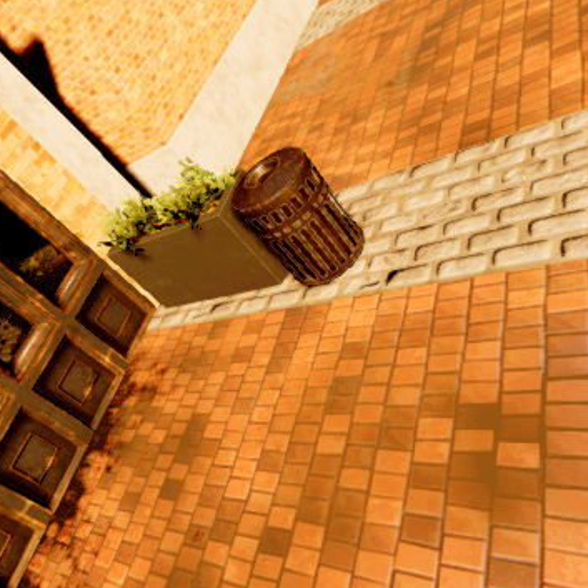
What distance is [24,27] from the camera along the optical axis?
195 inches

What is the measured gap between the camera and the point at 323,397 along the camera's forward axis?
3395 millimetres

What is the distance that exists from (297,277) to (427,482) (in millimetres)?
1932

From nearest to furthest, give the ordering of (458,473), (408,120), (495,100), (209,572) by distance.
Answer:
1. (458,473)
2. (209,572)
3. (495,100)
4. (408,120)

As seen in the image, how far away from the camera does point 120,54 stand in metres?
5.41

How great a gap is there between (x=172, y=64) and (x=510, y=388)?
5.14 metres

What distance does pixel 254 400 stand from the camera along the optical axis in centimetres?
372

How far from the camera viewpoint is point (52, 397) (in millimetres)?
4399

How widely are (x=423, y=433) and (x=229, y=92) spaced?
5183 mm

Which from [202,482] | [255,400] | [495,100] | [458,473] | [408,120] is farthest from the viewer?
[408,120]

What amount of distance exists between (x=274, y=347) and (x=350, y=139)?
2425 millimetres

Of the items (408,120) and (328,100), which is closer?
(408,120)

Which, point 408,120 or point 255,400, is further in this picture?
point 408,120

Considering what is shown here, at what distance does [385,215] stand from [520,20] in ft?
7.49

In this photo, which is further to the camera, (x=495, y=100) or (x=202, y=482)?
(x=495, y=100)

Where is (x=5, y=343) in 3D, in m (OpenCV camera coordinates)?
(-2.46, 0.43, 4.22)

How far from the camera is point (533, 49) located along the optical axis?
451 cm

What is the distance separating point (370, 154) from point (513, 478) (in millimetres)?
3171

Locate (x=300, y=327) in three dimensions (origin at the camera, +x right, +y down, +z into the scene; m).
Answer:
(0.02, 0.24, 3.95)

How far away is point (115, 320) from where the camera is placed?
16.5 ft

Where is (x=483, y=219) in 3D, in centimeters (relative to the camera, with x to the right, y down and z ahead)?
(117, -48, 359)

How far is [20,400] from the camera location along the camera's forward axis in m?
4.11

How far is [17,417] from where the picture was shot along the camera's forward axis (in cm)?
413
